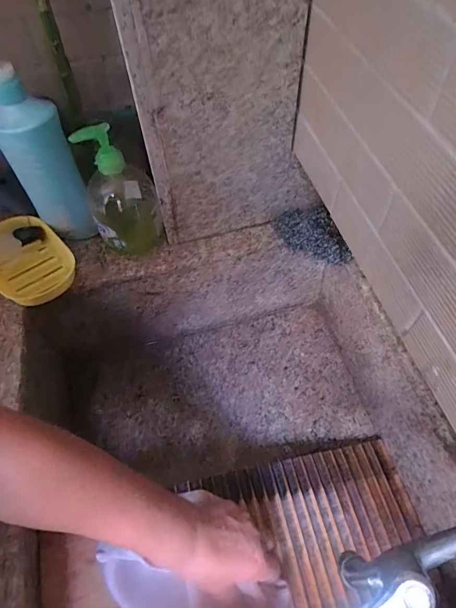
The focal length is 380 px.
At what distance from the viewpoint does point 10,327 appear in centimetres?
46.8

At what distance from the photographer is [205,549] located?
0.362m

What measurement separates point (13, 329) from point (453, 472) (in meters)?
0.531

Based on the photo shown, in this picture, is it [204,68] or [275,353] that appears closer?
[204,68]

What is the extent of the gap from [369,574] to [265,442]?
1.073ft

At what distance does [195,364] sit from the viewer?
681mm

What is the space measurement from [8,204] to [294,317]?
54.0 centimetres

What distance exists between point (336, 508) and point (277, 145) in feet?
1.566

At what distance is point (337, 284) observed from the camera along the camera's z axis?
2.022 feet

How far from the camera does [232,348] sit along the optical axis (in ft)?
2.286

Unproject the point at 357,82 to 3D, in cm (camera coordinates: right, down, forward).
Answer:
(11.9, -20.5, 35.4)

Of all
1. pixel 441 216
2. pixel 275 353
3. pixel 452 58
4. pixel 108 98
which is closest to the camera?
pixel 452 58

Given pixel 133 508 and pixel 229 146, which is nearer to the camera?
pixel 133 508

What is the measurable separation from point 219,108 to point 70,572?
0.522 m

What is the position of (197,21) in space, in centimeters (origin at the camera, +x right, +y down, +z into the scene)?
(-2.7, -25.5, 34.6)

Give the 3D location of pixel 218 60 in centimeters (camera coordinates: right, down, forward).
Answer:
(-0.9, -23.7, 37.3)

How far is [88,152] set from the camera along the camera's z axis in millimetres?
442

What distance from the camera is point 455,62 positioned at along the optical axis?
20.8 cm

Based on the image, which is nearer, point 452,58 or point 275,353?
point 452,58

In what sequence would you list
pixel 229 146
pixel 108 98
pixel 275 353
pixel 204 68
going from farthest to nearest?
1. pixel 275 353
2. pixel 108 98
3. pixel 229 146
4. pixel 204 68

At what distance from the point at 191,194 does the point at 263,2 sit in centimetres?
20.7

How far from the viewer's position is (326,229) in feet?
1.671

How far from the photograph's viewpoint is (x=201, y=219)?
522 mm
